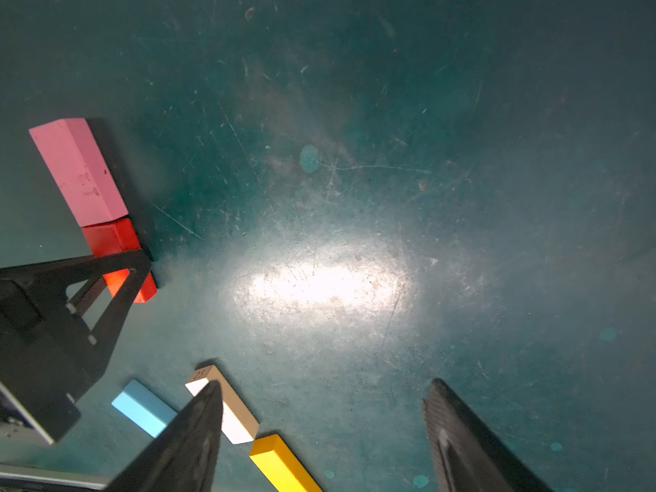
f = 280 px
Can I get the width of the pink block at (x=64, y=140), in centimeters? Return JSON.
Answer:
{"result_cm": 3.2}
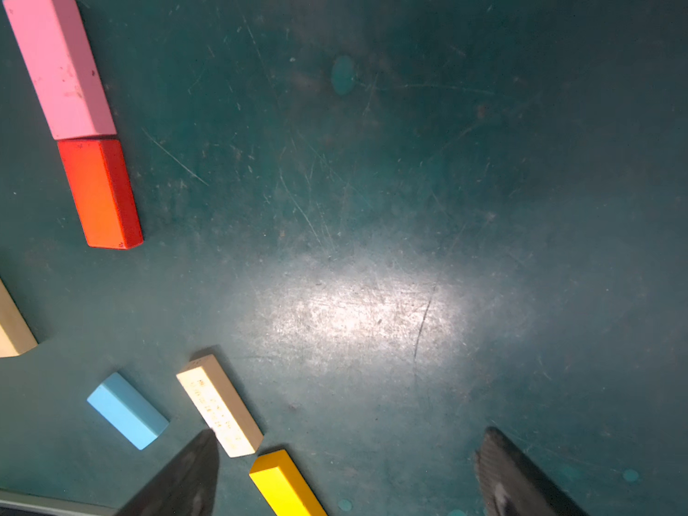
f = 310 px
Can I get the width of the red block at (x=92, y=158), in centimeters? Return JSON.
Answer:
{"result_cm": 3.4}
